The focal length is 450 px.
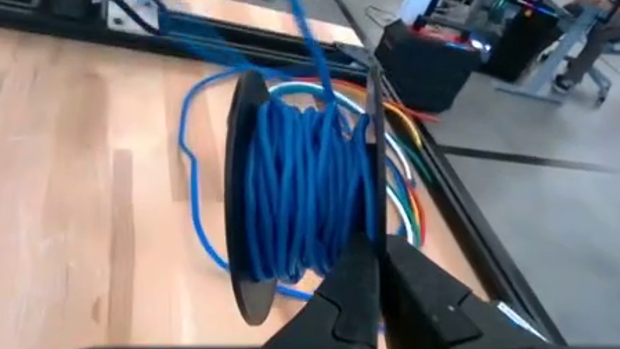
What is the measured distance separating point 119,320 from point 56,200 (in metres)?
0.107

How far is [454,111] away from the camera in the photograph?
2453 millimetres

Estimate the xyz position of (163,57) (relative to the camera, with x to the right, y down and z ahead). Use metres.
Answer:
(-0.161, -0.129, 0.504)

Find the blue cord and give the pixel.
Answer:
(302, 179)

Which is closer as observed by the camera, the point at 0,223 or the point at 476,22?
the point at 0,223

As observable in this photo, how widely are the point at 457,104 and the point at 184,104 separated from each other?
91.94 inches

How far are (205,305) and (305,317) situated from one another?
0.254 metres

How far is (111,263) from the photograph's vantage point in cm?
30.2

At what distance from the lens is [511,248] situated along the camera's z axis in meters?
1.733

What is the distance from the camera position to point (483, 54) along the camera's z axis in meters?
2.971

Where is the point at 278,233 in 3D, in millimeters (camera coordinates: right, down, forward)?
(-8, 15, 115)

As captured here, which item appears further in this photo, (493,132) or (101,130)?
(493,132)

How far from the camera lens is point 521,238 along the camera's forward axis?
180.4cm

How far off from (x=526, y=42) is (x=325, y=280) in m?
3.309

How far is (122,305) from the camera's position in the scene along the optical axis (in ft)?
0.930

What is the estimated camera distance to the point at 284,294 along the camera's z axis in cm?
32.5

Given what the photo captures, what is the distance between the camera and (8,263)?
281 millimetres

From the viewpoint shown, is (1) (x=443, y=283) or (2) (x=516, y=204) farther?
(2) (x=516, y=204)
